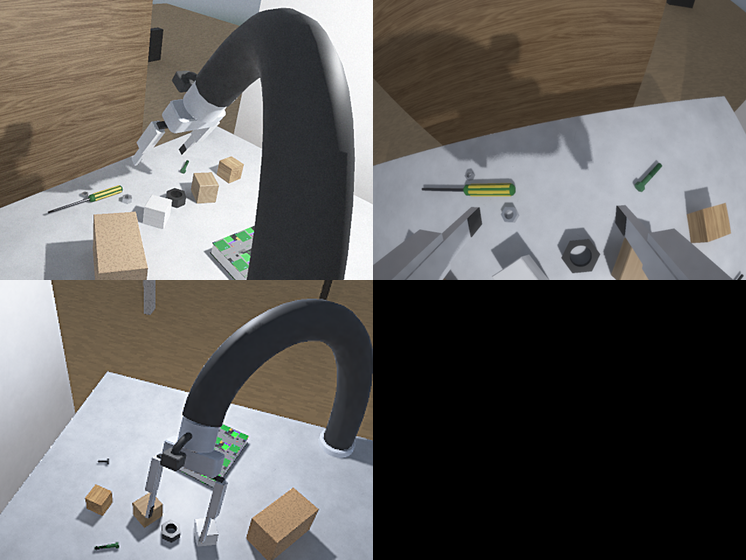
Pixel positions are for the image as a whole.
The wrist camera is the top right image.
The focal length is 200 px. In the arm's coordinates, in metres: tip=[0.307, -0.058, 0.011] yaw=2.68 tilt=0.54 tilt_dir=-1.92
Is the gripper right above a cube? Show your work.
Cube: pixel (520, 279)
Where the gripper would land: (557, 225)
Gap right in the picture: about -0.037 m
Gap up in the picture: about -0.062 m
Picture right, in the arm's axes = (cos(yaw), sin(yaw)) = (cos(2.68), sin(2.68)) = (-0.895, 0.445)
Picture up, in the arm's axes = (-sin(yaw), cos(yaw)) = (-0.445, -0.895)
Move = gap right * picture right + gap up * picture up = -0.037 * (-0.895, 0.445) + (-0.062) * (-0.445, -0.895) = (0.061, 0.039) m
Target = tip + move = (0.307, -0.058) + (0.061, 0.039) = (0.368, -0.019) m
Distance to move = sqrt(0.061^2 + 0.039^2) = 0.072 m
Lined up (within 0.02 m)? 0.072 >= 0.02, so no
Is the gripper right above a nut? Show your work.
Nut: pixel (581, 266)
Where the gripper would land: (557, 225)
Gap right in the picture: about 0.027 m
Gap up in the picture: about -0.050 m
Picture right, in the arm's axes = (cos(yaw), sin(yaw)) = (cos(2.68), sin(2.68)) = (-0.895, 0.445)
Picture up, in the arm's axes = (-sin(yaw), cos(yaw)) = (-0.445, -0.895)
Move = gap right * picture right + gap up * picture up = 0.027 * (-0.895, 0.445) + (-0.050) * (-0.445, -0.895) = (-0.002, 0.057) m
Target = tip + move = (0.307, -0.058) + (-0.002, 0.057) = (0.305, -0.001) m
Distance to move = sqrt((-0.002)^2 + 0.057^2) = 0.057 m
Lined up (within 0.02 m)? 0.057 >= 0.02, so no
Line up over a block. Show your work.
Block: pixel (629, 268)
Where the gripper would land: (557, 225)
Gap right in the picture: about 0.075 m
Gap up in the picture: about -0.054 m
Picture right, in the arm's axes = (cos(yaw), sin(yaw)) = (cos(2.68), sin(2.68)) = (-0.895, 0.445)
Picture up, in the arm's axes = (-sin(yaw), cos(yaw)) = (-0.445, -0.895)
Move = gap right * picture right + gap up * picture up = 0.075 * (-0.895, 0.445) + (-0.054) * (-0.445, -0.895) = (-0.043, 0.082) m
Target = tip + move = (0.307, -0.058) + (-0.043, 0.082) = (0.264, 0.024) m
Distance to move = sqrt((-0.043)^2 + 0.082^2) = 0.093 m
Already lined up (within 0.02 m)? 0.093 >= 0.02, so no
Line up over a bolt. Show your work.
Bolt: pixel (647, 178)
Where the gripper would land: (557, 225)
Gap right in the picture: about 0.121 m
Gap up in the picture: about 0.051 m
Picture right, in the arm's axes = (cos(yaw), sin(yaw)) = (cos(2.68), sin(2.68)) = (-0.895, 0.445)
Picture up, in the arm's axes = (-sin(yaw), cos(yaw)) = (-0.445, -0.895)
Move = gap right * picture right + gap up * picture up = 0.121 * (-0.895, 0.445) + 0.051 * (-0.445, -0.895) = (-0.131, 0.008) m
Target = tip + move = (0.307, -0.058) + (-0.131, 0.008) = (0.176, -0.050) m
Distance to move = sqrt((-0.131)^2 + 0.008^2) = 0.131 m
Already lined up (within 0.02 m)? 0.131 >= 0.02, so no
